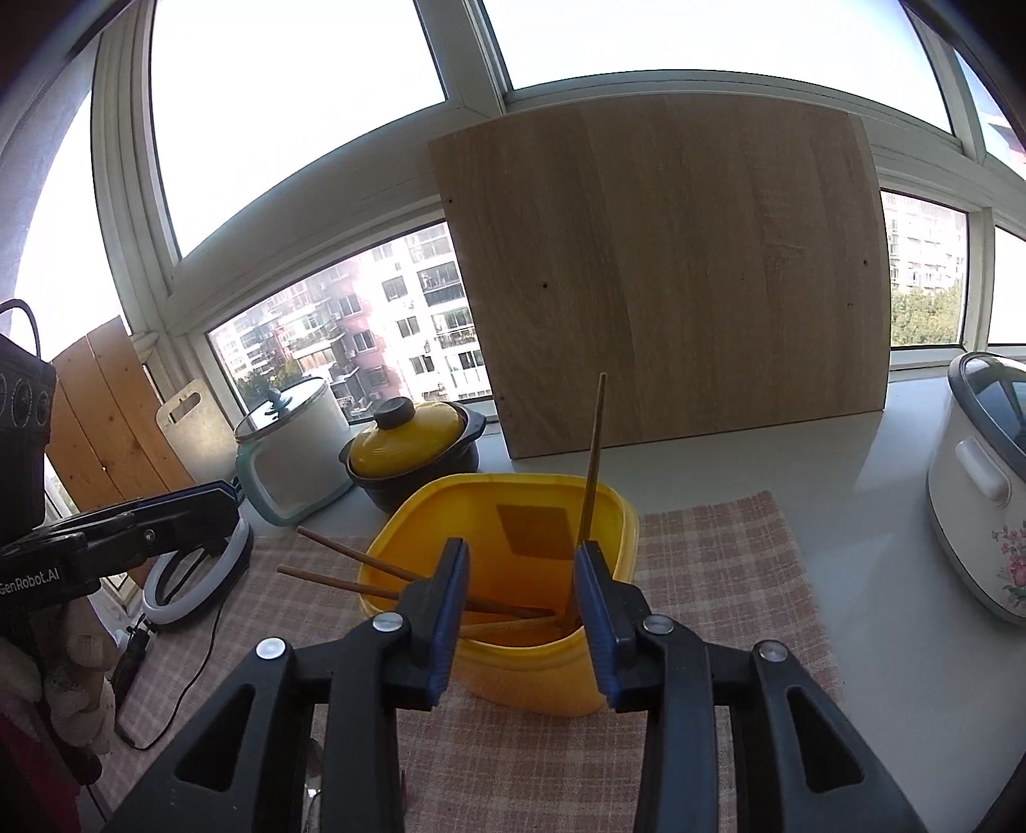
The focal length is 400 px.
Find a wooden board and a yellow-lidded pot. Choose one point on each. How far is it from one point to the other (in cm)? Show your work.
Wooden board: at (674, 282), depth: about 37.6 cm
Yellow-lidded pot: at (414, 443), depth: about 43.0 cm
Difference across the image: about 33.3 cm
Depth difference = 43.0 - 37.6 = 5.4 cm
Straight-line distance = sqrt(difference across the image^2 + depth difference^2) = sqrt(33.3^2 + 5.4^2) = 33.7 cm
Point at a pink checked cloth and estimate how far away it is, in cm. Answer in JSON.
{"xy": [706, 564], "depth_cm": 30.3}
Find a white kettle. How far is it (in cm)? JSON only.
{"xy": [289, 449], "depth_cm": 46.8}
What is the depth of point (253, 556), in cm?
46.5
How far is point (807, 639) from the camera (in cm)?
20.8
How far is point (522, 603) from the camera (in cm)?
30.5
